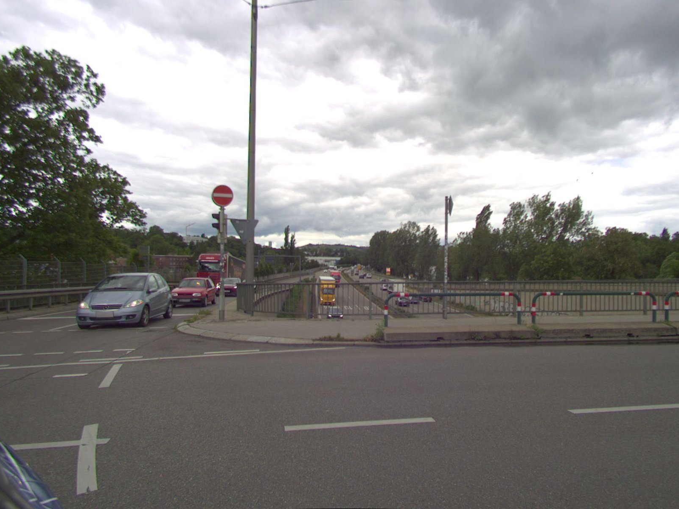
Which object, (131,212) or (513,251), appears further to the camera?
(513,251)

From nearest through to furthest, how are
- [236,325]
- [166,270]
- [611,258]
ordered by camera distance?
[236,325], [166,270], [611,258]

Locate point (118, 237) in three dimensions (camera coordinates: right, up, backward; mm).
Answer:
(-18181, 1368, -35370)

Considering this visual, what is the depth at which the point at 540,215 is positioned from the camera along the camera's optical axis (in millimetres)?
73693

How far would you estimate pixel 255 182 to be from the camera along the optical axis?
16171 mm

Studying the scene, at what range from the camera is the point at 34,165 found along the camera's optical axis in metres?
21.2

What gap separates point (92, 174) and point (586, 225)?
76618mm

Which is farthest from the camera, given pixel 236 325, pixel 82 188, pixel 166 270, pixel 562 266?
pixel 562 266

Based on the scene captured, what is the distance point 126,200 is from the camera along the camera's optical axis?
31.4 m

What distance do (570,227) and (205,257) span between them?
2637 inches

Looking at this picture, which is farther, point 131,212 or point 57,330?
point 131,212

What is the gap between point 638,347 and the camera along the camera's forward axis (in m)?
8.95

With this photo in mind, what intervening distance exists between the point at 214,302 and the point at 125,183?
542 inches

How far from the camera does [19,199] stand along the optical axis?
72.3 feet

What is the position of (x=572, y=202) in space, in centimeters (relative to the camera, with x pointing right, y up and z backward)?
(4151, 907, -7432)

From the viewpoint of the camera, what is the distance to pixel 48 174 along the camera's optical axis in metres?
23.3

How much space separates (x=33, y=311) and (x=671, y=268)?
56.5 meters

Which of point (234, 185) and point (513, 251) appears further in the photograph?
point (513, 251)

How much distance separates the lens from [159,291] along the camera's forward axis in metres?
13.5

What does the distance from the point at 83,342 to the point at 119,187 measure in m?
24.0

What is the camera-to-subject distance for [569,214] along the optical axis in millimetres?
74427

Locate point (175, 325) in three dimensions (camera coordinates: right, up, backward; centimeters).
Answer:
(-504, -211, -1316)

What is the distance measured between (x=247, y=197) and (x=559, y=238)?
73897 mm
